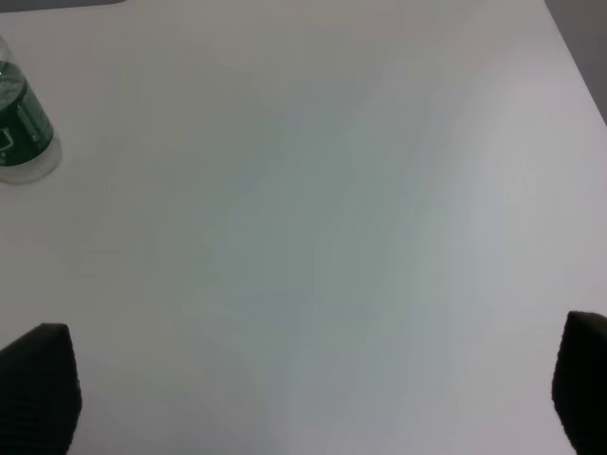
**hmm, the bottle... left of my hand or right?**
Left for the bottle.

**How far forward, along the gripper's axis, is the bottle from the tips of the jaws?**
Roughly 0.260 m.

